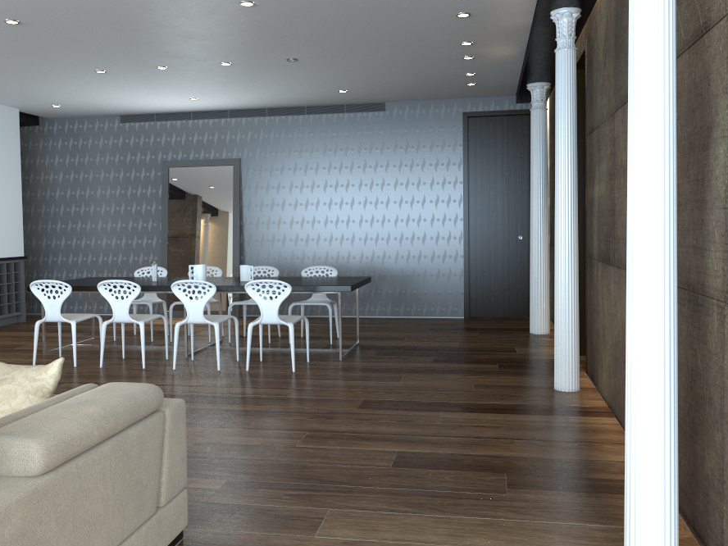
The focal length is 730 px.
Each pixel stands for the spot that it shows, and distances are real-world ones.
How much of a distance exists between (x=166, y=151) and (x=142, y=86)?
2.09m

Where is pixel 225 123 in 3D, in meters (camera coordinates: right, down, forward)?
(-2.01, -2.16, 10.43)

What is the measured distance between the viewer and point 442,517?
3.25 m

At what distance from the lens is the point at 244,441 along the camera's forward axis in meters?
4.40

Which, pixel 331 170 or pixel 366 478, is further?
pixel 331 170

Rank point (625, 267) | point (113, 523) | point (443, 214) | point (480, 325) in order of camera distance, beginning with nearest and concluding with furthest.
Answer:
point (113, 523)
point (625, 267)
point (480, 325)
point (443, 214)

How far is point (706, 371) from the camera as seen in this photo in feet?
9.31

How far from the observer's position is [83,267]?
10.9 m

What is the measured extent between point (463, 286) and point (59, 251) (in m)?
6.12

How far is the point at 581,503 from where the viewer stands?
3393 mm

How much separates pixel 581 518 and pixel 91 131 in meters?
9.63

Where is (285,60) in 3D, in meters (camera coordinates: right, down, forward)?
(-0.80, -2.18, 7.37)

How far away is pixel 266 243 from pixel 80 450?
827 cm

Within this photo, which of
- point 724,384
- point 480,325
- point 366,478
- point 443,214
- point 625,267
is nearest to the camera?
point 724,384

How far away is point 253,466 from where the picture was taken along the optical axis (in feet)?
12.9

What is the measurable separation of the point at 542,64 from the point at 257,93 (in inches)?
145

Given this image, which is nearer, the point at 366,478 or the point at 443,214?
the point at 366,478

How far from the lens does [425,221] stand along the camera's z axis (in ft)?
33.0

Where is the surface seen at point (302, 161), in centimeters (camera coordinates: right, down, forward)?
(-87, -158, 1027)

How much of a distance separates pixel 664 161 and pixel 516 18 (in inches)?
150

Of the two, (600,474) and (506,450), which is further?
(506,450)

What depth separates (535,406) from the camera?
5.19 metres

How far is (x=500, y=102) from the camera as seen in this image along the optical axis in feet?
32.1
